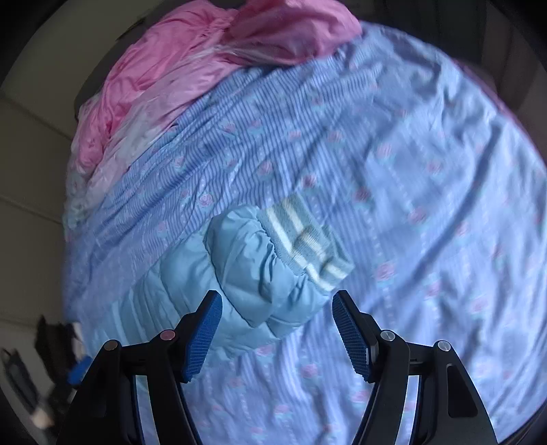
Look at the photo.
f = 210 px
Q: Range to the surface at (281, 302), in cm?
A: 18.0cm
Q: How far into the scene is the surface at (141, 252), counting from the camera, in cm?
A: 32.6cm
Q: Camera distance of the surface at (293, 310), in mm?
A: 184mm
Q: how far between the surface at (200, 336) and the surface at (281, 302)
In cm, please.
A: 11.0cm
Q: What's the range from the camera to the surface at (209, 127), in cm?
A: 31.2cm
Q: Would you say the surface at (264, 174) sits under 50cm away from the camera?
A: yes
